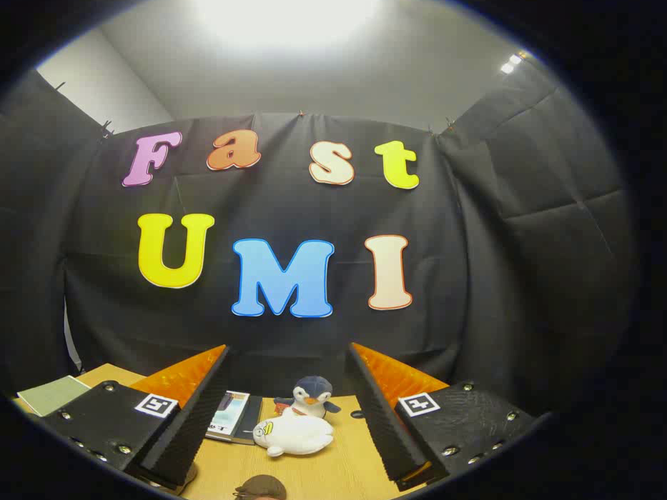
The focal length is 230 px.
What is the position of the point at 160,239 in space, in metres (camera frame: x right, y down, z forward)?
(-0.647, -0.051, 0.713)

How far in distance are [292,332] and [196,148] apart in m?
0.972

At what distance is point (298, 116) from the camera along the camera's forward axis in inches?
36.99

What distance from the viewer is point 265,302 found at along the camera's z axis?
2.424 ft

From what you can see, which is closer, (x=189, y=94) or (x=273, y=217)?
(x=273, y=217)

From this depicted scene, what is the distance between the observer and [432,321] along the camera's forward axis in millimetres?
782

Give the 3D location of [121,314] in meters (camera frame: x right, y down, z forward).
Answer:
(-0.815, 0.293, 0.604)

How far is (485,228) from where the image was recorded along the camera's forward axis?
2.532ft

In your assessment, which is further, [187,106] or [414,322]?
[187,106]

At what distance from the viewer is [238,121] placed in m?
0.896

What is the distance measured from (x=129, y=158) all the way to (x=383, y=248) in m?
1.296

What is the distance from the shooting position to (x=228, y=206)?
0.792 meters

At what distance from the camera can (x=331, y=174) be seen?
0.883m

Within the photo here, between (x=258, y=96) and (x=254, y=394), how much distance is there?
8.459 ft

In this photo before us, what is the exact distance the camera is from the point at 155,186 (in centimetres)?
75.6

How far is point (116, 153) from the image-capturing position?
73.9 cm

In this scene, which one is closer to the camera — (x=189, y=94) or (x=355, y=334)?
(x=355, y=334)

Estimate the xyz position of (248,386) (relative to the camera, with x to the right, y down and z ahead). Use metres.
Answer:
(-0.277, 0.552, 0.654)

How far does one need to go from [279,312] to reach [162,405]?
714 millimetres

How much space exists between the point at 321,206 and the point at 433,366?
820 mm

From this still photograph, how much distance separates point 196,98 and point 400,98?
2027 millimetres
